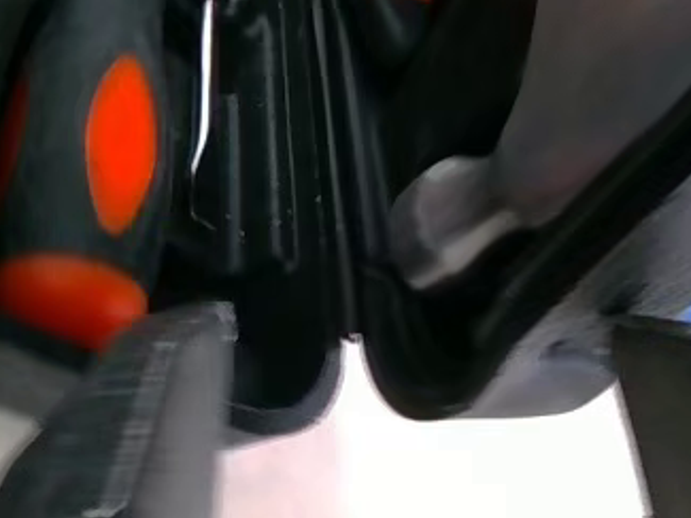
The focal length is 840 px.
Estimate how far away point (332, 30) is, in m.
0.183
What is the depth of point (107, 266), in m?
0.130
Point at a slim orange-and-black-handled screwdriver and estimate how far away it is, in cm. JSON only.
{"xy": [79, 192], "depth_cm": 13.3}
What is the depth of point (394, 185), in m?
0.159
